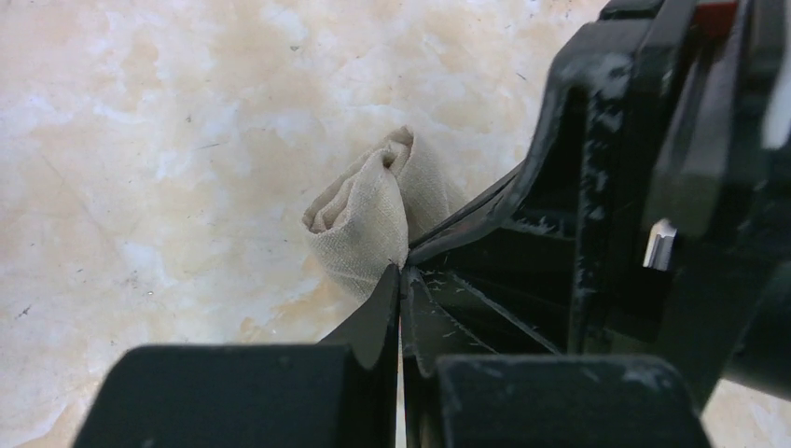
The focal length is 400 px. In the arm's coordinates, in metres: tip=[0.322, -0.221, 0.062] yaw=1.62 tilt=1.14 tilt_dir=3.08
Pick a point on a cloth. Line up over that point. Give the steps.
Cloth: pixel (394, 195)
Going straight down, the gripper lands at: (378, 288)
Gap right in the picture ≈ -0.005 m (measured parallel to the ground, though from here the point appears right of the landing spot)
Gap up in the picture ≈ 0.029 m
Picture right, in the arm's axes = (cos(yaw), sin(yaw)) = (cos(1.62), sin(1.62)) = (-0.049, 0.999)
Picture up, in the arm's axes = (-sin(yaw), cos(yaw)) = (-0.999, -0.049)
Move = gap right · picture right + gap up · picture up = -0.005 · (-0.049, 0.999) + 0.029 · (-0.999, -0.049) = (-0.029, -0.006) m
Target = tip + move = (0.322, -0.221) + (-0.029, -0.006) = (0.293, -0.227) m
Length of the move = √((-0.029)² + (-0.006)²) = 0.030 m
Already lined up (within 0.02 m)? 0.030 ≥ 0.02, so no
